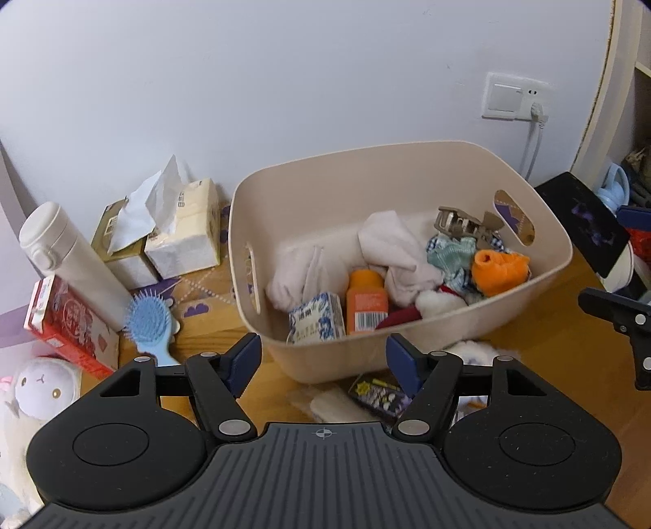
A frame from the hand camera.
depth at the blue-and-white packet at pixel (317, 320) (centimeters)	25
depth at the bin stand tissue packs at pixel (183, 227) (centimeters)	33
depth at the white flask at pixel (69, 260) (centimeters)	22
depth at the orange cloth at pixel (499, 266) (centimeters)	24
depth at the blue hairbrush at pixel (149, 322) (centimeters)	30
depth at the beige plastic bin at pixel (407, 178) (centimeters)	34
